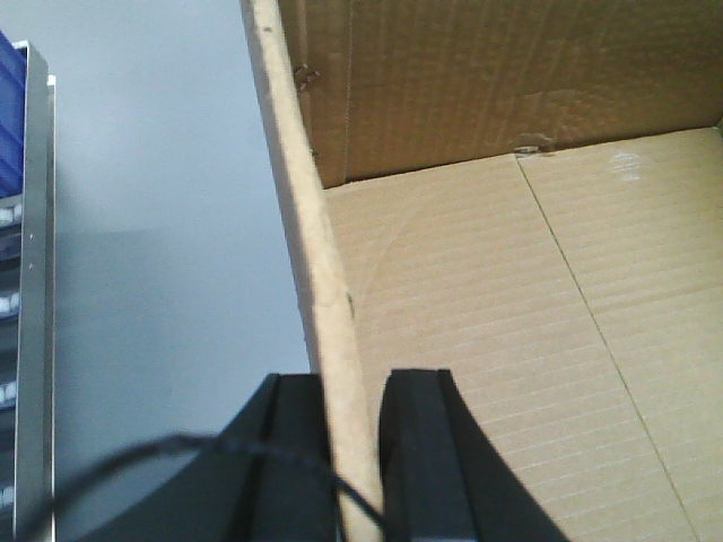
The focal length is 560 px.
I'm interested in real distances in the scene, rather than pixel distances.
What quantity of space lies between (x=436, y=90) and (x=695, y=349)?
0.194 m

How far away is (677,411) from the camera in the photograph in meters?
0.284

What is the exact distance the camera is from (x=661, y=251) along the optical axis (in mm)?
327

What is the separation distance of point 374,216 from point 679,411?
0.619 ft

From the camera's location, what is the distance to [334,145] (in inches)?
12.30

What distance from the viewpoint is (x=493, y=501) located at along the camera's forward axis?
0.073 meters

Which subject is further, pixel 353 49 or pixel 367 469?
pixel 353 49

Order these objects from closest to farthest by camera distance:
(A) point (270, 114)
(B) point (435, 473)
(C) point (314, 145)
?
(B) point (435, 473) < (A) point (270, 114) < (C) point (314, 145)

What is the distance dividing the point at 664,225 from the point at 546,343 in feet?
0.365

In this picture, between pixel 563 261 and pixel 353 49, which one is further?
pixel 563 261

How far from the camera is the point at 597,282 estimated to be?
31.6cm

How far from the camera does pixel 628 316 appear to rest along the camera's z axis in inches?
12.08

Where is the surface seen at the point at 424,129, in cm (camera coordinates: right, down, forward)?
(4.3, -6.8, 31.7)

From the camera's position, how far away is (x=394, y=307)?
12.05 inches

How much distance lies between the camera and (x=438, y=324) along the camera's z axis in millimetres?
302

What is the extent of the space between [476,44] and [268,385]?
0.225 meters

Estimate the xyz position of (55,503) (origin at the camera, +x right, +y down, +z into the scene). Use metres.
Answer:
(-0.200, 0.174, 0.385)

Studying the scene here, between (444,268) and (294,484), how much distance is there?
24.9 cm

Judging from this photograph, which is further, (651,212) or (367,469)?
(651,212)

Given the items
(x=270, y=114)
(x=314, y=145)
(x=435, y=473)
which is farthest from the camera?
(x=314, y=145)

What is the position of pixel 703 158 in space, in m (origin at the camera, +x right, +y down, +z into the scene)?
(0.226, -0.058, 0.359)

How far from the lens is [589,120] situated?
34.2cm

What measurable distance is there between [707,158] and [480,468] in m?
0.362
